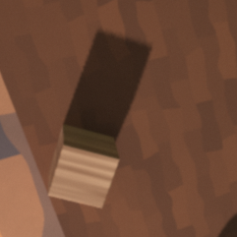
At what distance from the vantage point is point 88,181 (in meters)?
0.227

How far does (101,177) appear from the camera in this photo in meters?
0.227

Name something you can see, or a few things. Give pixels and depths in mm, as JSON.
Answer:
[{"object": "block", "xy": [83, 166], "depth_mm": 224}]

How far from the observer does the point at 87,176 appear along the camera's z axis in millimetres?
226

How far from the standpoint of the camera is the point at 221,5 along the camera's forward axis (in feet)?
0.771

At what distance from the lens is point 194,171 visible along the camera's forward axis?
26.4cm

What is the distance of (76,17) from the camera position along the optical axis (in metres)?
0.228
